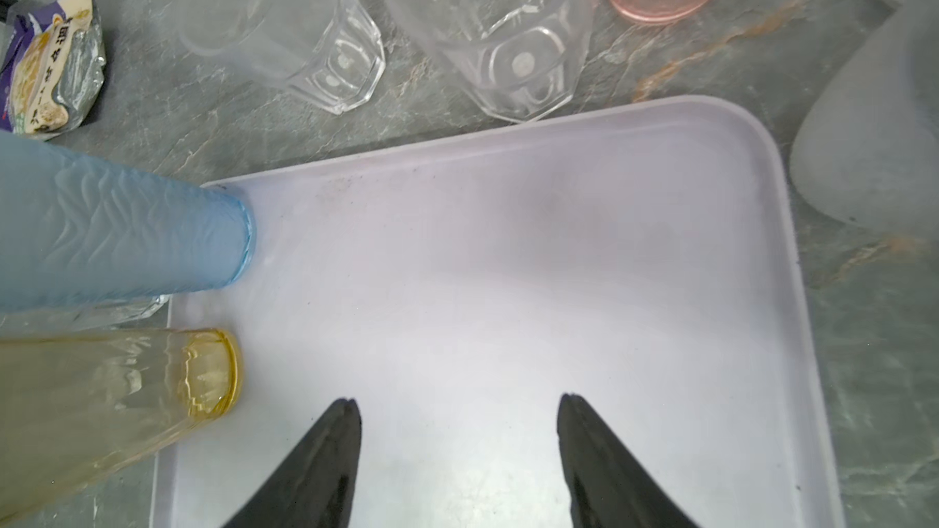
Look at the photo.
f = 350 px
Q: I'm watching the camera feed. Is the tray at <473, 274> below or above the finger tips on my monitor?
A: In the camera image, the tray at <473, 274> is above the finger tips.
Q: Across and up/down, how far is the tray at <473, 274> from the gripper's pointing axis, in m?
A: Go 0.007 metres right and 0.027 metres down.
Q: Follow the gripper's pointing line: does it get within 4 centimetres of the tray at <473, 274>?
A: yes
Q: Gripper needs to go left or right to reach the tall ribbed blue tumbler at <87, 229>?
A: Confirmed: left.
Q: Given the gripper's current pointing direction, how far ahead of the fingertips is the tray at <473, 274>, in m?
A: Estimated 0.099 metres.
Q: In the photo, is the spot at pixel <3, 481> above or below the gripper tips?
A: The spot at pixel <3, 481> appears below the gripper tips in the photo.
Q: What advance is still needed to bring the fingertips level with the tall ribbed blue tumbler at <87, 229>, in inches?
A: Roughly 3.3 inches ahead of the tips.
